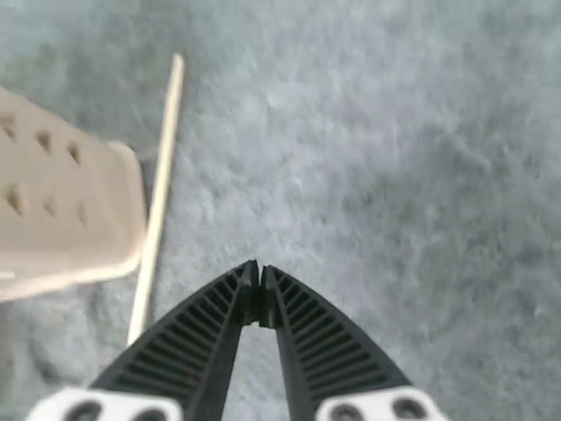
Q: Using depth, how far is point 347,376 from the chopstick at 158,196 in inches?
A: 6.1 inches
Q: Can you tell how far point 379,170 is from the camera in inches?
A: 7.3 inches
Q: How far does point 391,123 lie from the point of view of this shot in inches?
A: 7.4 inches
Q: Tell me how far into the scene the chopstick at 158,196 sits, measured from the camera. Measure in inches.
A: 8.3 inches
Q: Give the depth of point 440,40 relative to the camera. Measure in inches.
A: 7.4 inches
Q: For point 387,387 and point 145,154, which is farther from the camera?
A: Point 145,154
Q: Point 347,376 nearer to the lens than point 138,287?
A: Yes
